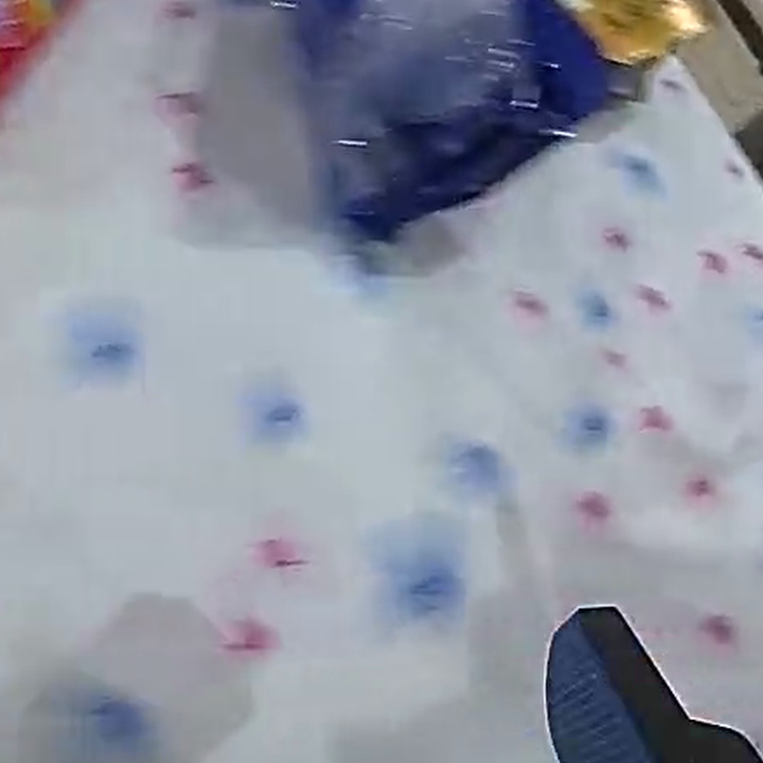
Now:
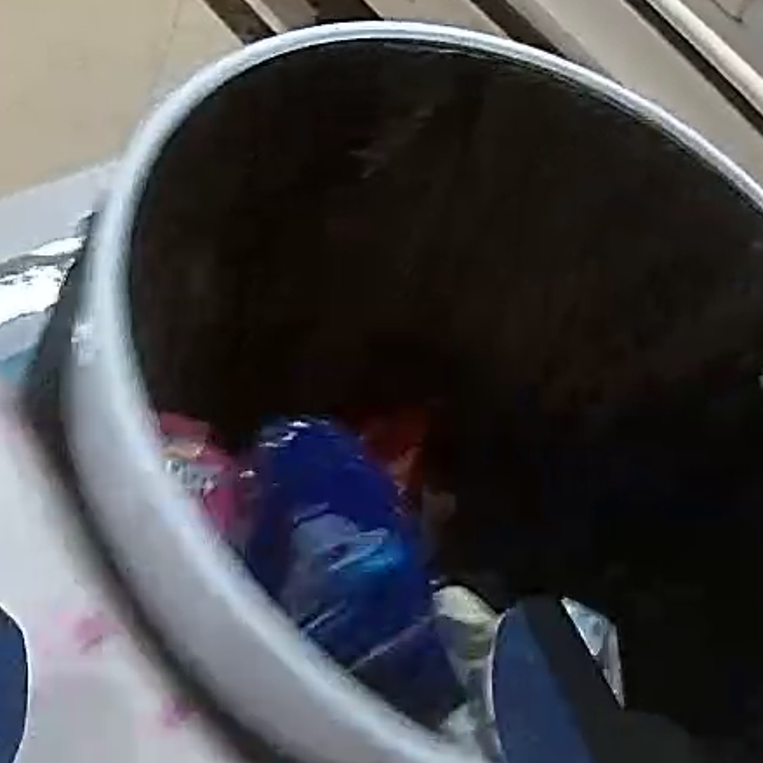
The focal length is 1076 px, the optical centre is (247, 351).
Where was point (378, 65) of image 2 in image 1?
out of view
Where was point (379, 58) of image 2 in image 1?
out of view
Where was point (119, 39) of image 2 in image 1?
hidden
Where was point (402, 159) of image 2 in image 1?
out of view
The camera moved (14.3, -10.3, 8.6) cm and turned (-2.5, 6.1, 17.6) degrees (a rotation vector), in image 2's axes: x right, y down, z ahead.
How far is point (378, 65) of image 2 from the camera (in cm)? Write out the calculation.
Match in image 1: out of view, so can't triangulate
Depth by eye ~ 26.4 cm
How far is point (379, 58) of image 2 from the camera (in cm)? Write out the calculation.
Match in image 1: out of view, so can't triangulate
Depth by eye ~ 26.2 cm
